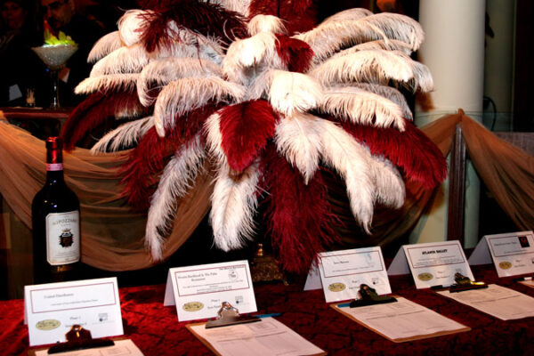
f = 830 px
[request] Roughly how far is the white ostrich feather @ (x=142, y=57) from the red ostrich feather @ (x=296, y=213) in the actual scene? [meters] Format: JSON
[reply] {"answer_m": 0.6}
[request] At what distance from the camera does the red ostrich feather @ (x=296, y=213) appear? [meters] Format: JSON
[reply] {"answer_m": 1.9}
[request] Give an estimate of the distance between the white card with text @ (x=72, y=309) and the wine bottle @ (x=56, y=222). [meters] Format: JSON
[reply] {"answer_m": 0.2}
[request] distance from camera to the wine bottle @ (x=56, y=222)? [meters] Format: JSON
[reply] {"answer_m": 1.8}
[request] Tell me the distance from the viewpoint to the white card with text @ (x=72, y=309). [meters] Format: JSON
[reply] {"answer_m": 1.7}
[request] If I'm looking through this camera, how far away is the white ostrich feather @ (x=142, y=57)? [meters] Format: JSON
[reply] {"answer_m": 2.1}
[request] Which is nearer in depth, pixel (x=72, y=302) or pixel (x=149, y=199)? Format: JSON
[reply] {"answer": "pixel (x=72, y=302)"}
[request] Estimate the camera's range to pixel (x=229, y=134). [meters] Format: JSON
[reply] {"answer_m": 1.8}
